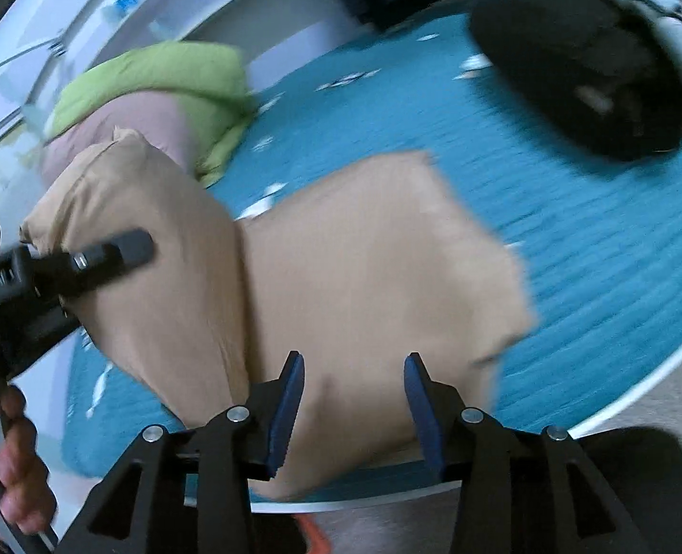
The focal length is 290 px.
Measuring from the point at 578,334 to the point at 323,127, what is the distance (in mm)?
481

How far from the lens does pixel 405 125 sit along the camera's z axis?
34.9 cm

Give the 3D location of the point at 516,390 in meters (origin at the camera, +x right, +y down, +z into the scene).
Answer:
(0.103, 0.066, 0.143)

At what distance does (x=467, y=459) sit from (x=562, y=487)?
2.7 cm

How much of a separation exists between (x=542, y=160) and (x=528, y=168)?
0.020 meters

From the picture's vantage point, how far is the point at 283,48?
0.844 metres

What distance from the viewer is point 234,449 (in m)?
0.062

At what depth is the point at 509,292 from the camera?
0.170 m

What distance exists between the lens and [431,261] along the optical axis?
193mm

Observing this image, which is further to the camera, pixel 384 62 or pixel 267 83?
pixel 267 83

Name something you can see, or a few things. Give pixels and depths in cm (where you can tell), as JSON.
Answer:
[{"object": "green cushion", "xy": [161, 85], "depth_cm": 48.7}, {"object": "black garment", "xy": [580, 73]}, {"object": "teal bedspread", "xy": [613, 242]}]

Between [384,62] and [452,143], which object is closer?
[452,143]

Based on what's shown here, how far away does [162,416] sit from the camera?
0.298 meters

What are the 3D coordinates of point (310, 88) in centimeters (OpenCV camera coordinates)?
(-8.5, -51.2, 68.3)

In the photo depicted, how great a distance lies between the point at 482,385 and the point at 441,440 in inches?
4.13

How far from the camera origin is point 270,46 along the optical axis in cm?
82.6

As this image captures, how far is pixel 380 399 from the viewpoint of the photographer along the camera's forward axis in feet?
0.528

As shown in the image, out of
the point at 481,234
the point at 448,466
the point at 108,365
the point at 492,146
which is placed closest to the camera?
the point at 448,466
